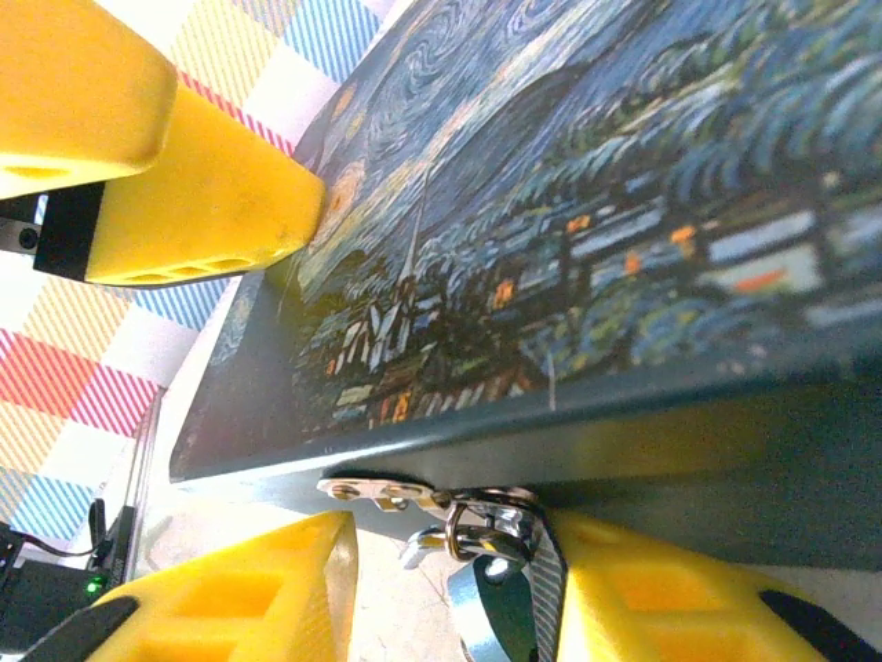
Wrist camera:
How far is the silvery shackle seen at (494, 546) from where the fingertips are, in meters?
=> 0.011 metres
Required end-effector translation to the metal hasp seen at (379, 491), in meters?
=> Left by 0.009 metres, up by 0.017 metres and back by 0.007 metres
